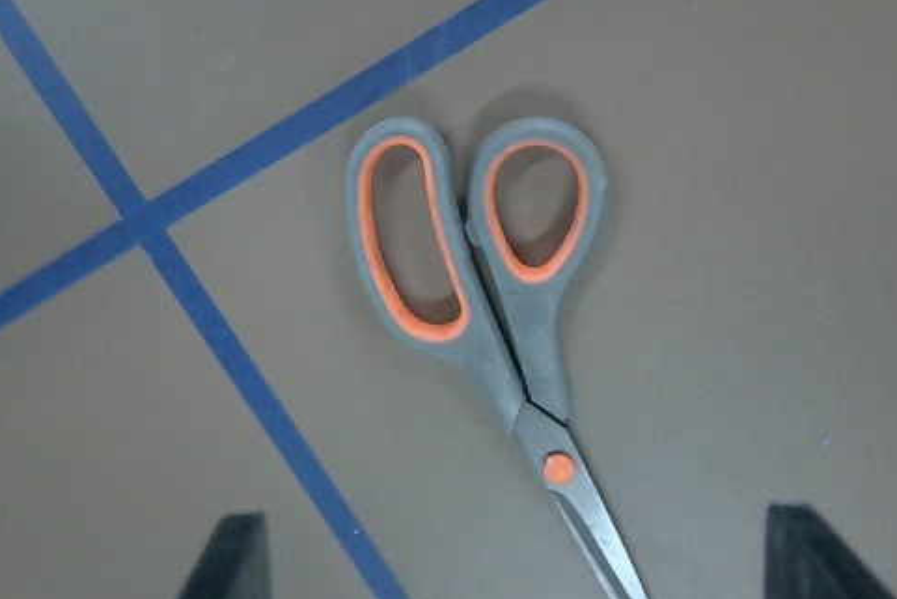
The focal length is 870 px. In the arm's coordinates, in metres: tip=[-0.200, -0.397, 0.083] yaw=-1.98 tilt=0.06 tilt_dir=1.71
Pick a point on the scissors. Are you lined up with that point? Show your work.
Scissors: pixel (508, 351)
Going straight down, the gripper lands at: (506, 383)
Offset right in the picture: about 0.000 m
Offset up in the picture: about 0.009 m
Picture right, in the arm's axes = (cos(yaw), sin(yaw)) = (cos(-1.98), sin(-1.98)) = (-0.398, -0.917)
Picture up, in the arm's axes = (-sin(yaw), cos(yaw)) = (0.917, -0.398)
Move = offset right * picture right + offset up * picture up = 0.000 * (-0.398, -0.917) + 0.009 * (0.917, -0.398) = (0.008, -0.004) m
Target = tip + move = (-0.200, -0.397) + (0.008, -0.004) = (-0.192, -0.401) m
Distance to move = sqrt(0.008^2 + (-0.004)^2) = 0.009 m
Lined up (within 0.02 m)? 0.009 < 0.02, so yes
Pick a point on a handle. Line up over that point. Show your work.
Handle: pixel (467, 342)
Going straight down, the gripper lands at: (506, 383)
Offset right in the picture: about -0.011 m
Offset up in the picture: about 0.013 m
Picture right, in the arm's axes = (cos(yaw), sin(yaw)) = (cos(-1.98), sin(-1.98)) = (-0.398, -0.917)
Picture up, in the arm's axes = (-sin(yaw), cos(yaw)) = (0.917, -0.398)
Move = offset right * picture right + offset up * picture up = -0.011 * (-0.398, -0.917) + 0.013 * (0.917, -0.398) = (0.016, 0.005) m
Target = tip + move = (-0.200, -0.397) + (0.016, 0.005) = (-0.184, -0.392) m
Distance to move = sqrt(0.016^2 + 0.005^2) = 0.017 m
Lined up already (within 0.02 m)? 0.017 < 0.02, so yes
